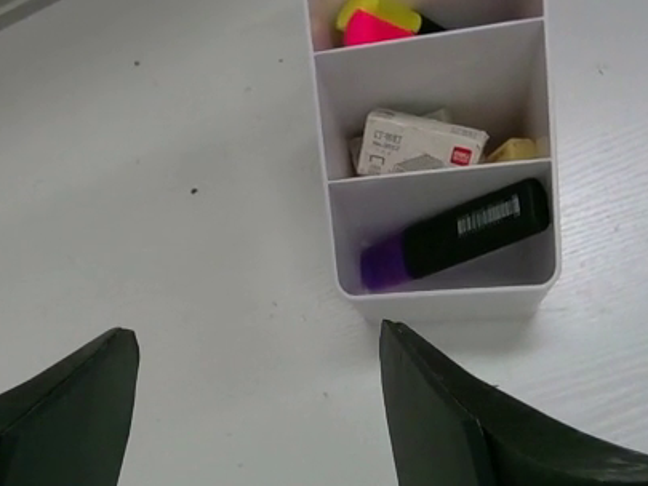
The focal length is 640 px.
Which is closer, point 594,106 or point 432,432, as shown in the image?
point 432,432

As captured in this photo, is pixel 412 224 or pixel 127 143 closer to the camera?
pixel 412 224

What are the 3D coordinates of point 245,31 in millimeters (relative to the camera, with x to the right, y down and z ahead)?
(-53, -142, 424)

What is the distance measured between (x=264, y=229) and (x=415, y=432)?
271 mm

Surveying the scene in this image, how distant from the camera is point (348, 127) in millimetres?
318

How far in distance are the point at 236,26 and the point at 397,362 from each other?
13.80 inches

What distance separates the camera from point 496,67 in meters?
0.280

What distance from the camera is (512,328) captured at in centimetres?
33.1

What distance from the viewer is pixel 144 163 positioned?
1.345ft

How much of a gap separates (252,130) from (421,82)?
0.466 ft

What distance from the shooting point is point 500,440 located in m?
0.080

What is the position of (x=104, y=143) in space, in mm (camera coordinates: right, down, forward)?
(-149, -68, 422)

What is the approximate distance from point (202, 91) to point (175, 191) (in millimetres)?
71

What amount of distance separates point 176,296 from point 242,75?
0.151 meters

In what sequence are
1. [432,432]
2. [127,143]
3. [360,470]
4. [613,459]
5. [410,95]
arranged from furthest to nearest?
[127,143]
[360,470]
[410,95]
[432,432]
[613,459]

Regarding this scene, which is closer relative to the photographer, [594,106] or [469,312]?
[469,312]

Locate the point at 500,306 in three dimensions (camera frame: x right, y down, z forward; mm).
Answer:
(81, 29, 299)

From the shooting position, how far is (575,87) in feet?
1.191

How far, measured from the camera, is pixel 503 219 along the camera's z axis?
0.275 meters

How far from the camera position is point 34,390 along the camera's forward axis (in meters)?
0.098

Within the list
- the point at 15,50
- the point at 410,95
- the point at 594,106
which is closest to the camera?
the point at 410,95

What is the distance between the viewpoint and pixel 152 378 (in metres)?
0.364

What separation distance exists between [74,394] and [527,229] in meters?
0.210
